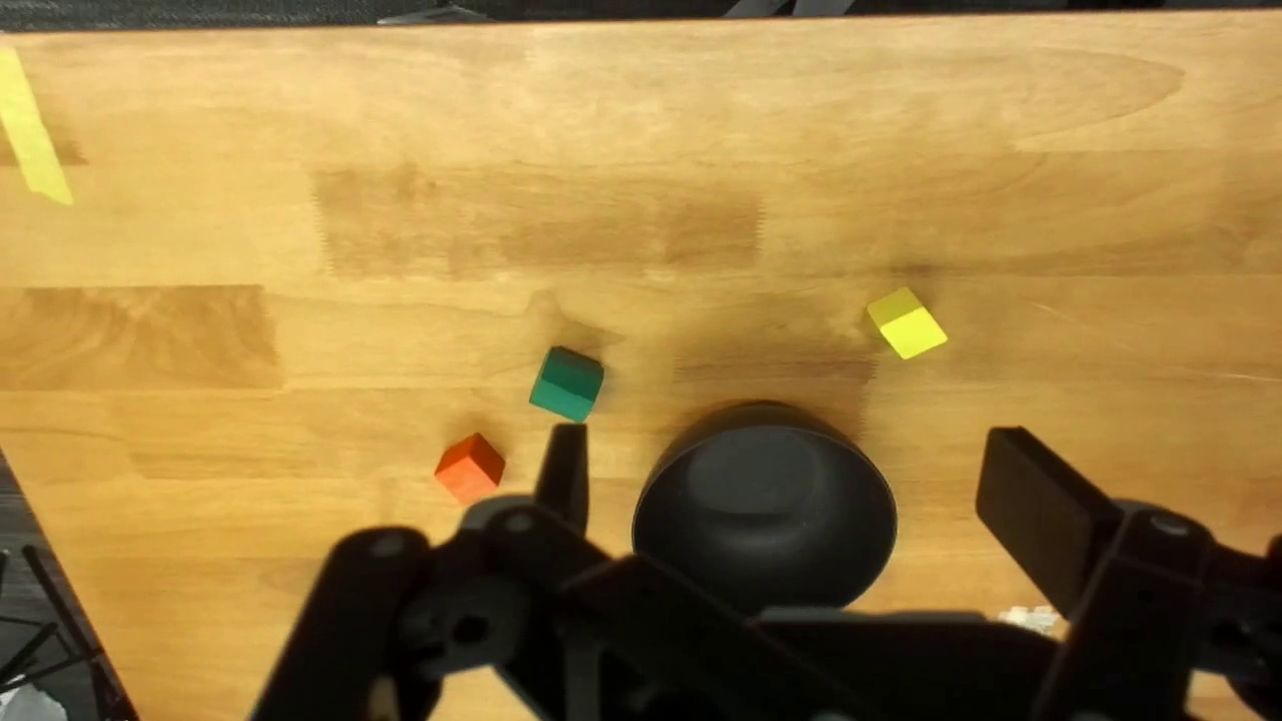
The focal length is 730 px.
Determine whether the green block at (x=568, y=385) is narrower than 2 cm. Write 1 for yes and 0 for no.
0
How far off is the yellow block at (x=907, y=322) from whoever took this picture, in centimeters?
About 44.1 cm.
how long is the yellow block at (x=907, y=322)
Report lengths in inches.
Probably 1.7 in.
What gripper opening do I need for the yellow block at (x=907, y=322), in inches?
I'd put it at 1.2 in.
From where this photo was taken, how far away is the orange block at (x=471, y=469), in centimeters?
It's about 50.3 cm away.
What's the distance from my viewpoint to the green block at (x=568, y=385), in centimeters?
Maybe 46.3 cm.
